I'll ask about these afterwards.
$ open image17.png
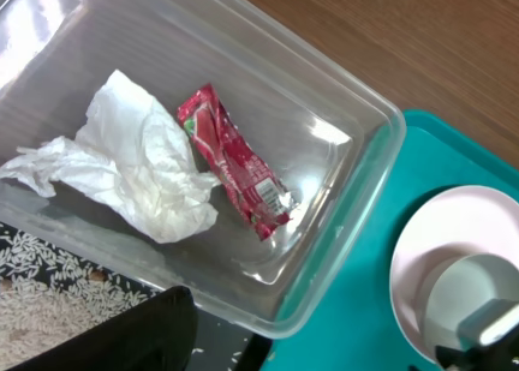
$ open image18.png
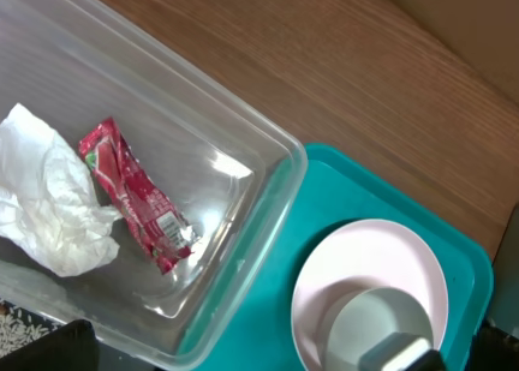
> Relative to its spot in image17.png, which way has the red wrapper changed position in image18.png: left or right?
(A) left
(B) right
A
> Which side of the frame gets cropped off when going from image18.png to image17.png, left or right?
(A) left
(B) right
B
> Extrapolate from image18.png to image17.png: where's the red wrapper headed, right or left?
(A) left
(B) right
B
